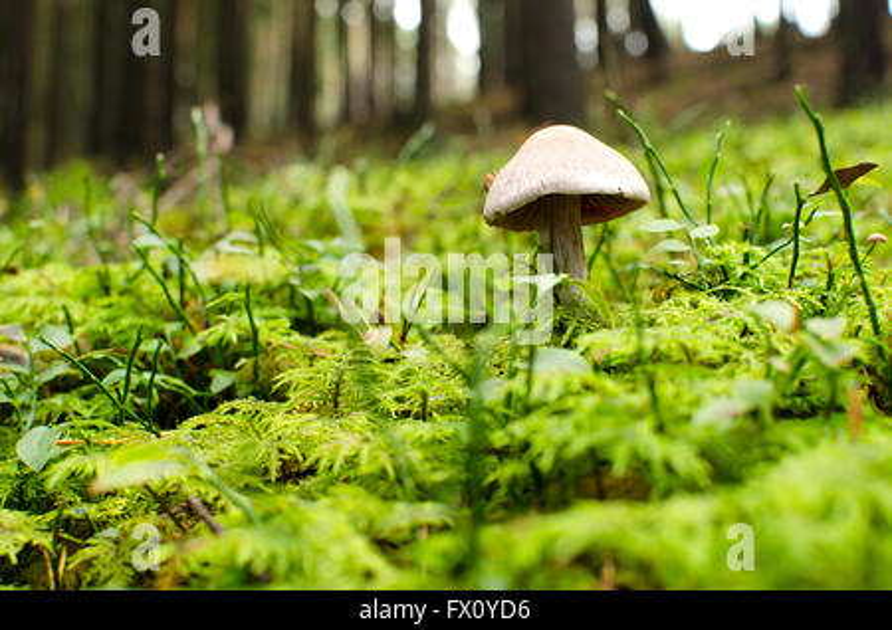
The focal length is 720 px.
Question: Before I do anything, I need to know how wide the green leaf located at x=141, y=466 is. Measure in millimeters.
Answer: 8 millimeters.

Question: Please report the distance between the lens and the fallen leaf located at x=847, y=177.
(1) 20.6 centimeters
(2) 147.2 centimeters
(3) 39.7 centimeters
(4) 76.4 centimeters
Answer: 1

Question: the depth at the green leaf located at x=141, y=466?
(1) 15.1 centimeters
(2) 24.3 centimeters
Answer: 1

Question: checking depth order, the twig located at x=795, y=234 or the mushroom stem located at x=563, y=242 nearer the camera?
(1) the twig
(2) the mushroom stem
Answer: 1

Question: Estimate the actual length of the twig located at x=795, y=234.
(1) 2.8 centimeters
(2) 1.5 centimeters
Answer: 1

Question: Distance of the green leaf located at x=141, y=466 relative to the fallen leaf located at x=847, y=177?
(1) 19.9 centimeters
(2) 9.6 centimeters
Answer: 1

